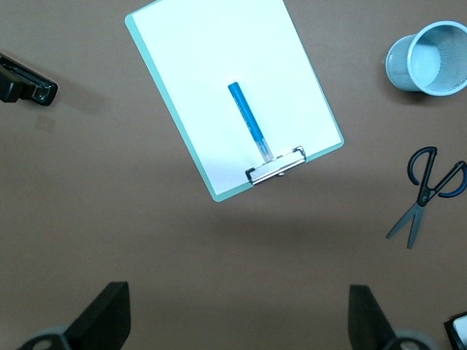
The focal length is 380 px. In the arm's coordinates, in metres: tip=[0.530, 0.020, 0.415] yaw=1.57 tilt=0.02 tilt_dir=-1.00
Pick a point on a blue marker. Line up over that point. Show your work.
Blue marker: at (236, 91)
Where the gripper would land: (263, 162)
Gap right in the picture ≈ -0.038 m
Gap up in the picture ≈ 0.107 m
Picture right, in the arm's axes = (cos(yaw), sin(yaw)) = (cos(1.57), sin(1.57)) = (0.001, 1.000)
Picture up, in the arm's axes = (-sin(yaw), cos(yaw)) = (-1.000, 0.001)
Move = gap right × picture right + gap up × picture up = -0.038 × (0.001, 1.000) + 0.107 × (-1.000, 0.001) = (-0.107, -0.038) m
Goal = tip + move = (0.530, 0.020) + (-0.107, -0.038) = (0.423, -0.018) m
Length of the move = √((-0.107)² + (-0.038)²) = 0.114 m
Lined up to begin with (within 0.02 m)? 0.114 ≥ 0.02, so no
